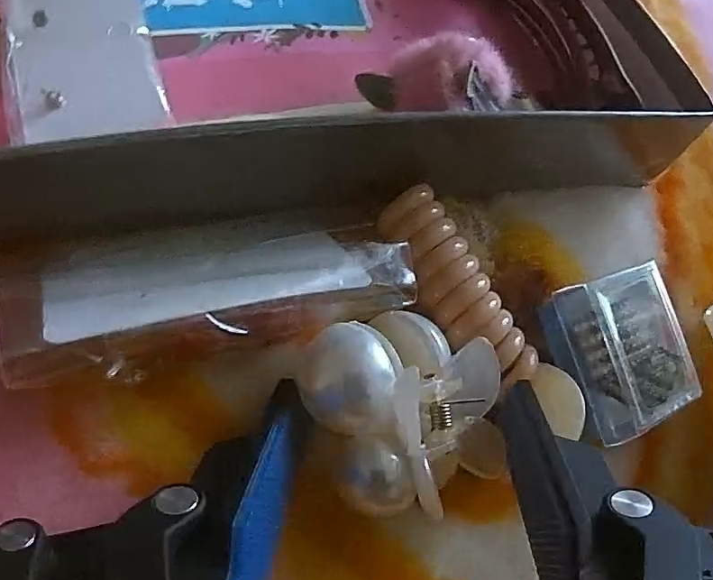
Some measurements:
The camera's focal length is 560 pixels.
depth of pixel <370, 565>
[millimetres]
114 mm.
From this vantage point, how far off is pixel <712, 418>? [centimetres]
15.1 cm.
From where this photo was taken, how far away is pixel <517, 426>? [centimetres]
10.1 cm.
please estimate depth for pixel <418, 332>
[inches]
4.4 in.
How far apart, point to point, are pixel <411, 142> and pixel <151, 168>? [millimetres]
58 mm.
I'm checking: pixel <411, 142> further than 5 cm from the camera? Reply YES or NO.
YES.
